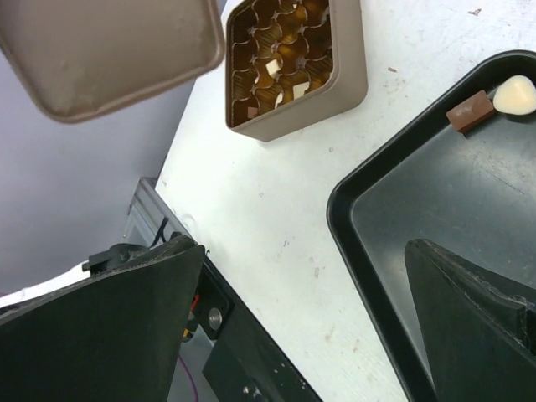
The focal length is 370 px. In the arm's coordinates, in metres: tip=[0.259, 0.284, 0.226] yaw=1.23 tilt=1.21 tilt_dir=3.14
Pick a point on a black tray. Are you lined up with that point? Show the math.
Black tray: at (534, 194)
Where the gripper would land if lowered straight down: (473, 260)
Error right in the picture ≈ 0.051 m
Error up in the picture ≈ 0.050 m
Picture right, in the arm's axes = (cos(yaw), sin(yaw)) = (cos(1.23), sin(1.23)) = (0.334, 0.942)
Picture up, in the arm's axes = (-sin(yaw), cos(yaw)) = (-0.942, 0.334)
Move = error right * picture right + error up * picture up = 0.051 * (0.334, 0.942) + 0.050 * (-0.942, 0.334) = (-0.030, 0.065) m
Goal = tip + move = (0.259, 0.284) + (-0.030, 0.065) = (0.229, 0.349) m
Length of the move = sqrt((-0.030)^2 + 0.065^2) = 0.072 m
Lined up (within 0.02 m)? 0.072 >= 0.02, so no
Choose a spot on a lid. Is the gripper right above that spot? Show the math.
Lid: at (98, 54)
Where the gripper would land if lowered straight down: (473, 260)
Error right in the picture ≈ -0.198 m
Error up in the picture ≈ 0.162 m
Picture right, in the arm's axes = (cos(yaw), sin(yaw)) = (cos(1.23), sin(1.23)) = (0.334, 0.942)
Picture up, in the arm's axes = (-sin(yaw), cos(yaw)) = (-0.942, 0.334)
Move = error right * picture right + error up * picture up = -0.198 * (0.334, 0.942) + 0.162 * (-0.942, 0.334) = (-0.219, -0.132) m
Goal = tip + move = (0.259, 0.284) + (-0.219, -0.132) = (0.040, 0.152) m
Length of the move = sqrt((-0.219)^2 + (-0.132)^2) = 0.256 m
Lined up (within 0.02 m)? 0.256 >= 0.02, so no
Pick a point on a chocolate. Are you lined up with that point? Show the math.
Chocolate: at (472, 110)
Where the gripper would land if lowered straight down: (473, 260)
Error right in the picture ≈ 0.017 m
Error up in the picture ≈ 0.126 m
Picture right, in the arm's axes = (cos(yaw), sin(yaw)) = (cos(1.23), sin(1.23)) = (0.334, 0.942)
Picture up, in the arm's axes = (-sin(yaw), cos(yaw)) = (-0.942, 0.334)
Move = error right * picture right + error up * picture up = 0.017 * (0.334, 0.942) + 0.126 * (-0.942, 0.334) = (-0.113, 0.058) m
Goal = tip + move = (0.259, 0.284) + (-0.113, 0.058) = (0.146, 0.342) m
Length of the move = sqrt((-0.113)^2 + 0.058^2) = 0.127 m
Lined up (within 0.02 m)? 0.127 >= 0.02, so no
